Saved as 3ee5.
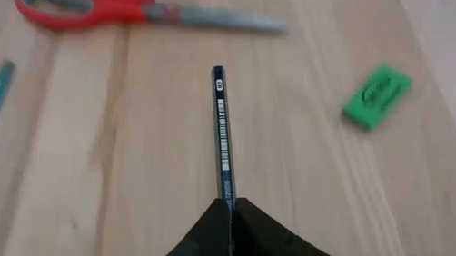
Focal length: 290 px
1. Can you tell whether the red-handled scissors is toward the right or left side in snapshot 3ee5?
left
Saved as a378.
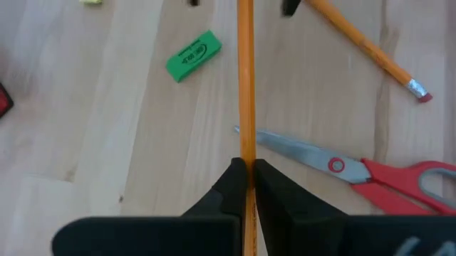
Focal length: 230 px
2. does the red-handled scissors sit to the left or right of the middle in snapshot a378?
right
